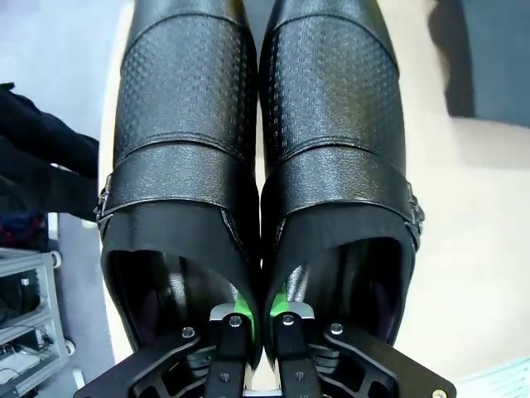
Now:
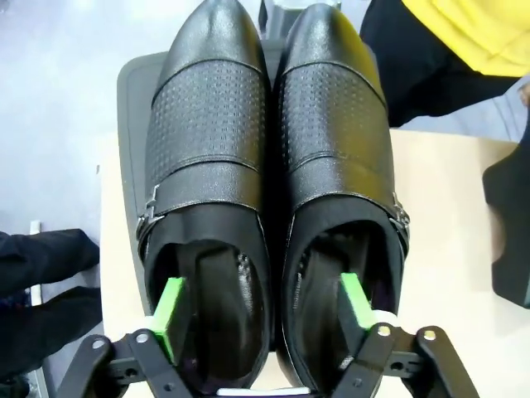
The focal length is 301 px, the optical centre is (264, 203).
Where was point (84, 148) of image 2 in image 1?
[104, 70]
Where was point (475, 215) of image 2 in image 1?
[422, 51]
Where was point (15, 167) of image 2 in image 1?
[37, 95]
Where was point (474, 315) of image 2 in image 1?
[430, 134]
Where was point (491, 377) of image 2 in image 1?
[461, 212]
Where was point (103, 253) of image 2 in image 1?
[110, 73]
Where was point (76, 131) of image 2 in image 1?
[96, 56]
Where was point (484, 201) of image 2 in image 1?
[432, 42]
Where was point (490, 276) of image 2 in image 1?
[444, 103]
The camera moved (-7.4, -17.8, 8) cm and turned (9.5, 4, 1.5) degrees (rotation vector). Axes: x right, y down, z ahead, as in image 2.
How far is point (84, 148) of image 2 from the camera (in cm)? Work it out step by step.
In image 1: (104, 70)
Lens distortion: too large to triangulate
Estimated depth ≈ 122.1 cm
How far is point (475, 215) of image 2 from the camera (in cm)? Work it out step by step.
In image 1: (422, 51)
Lens distortion: too large to triangulate
Estimated depth ≈ 31.9 cm
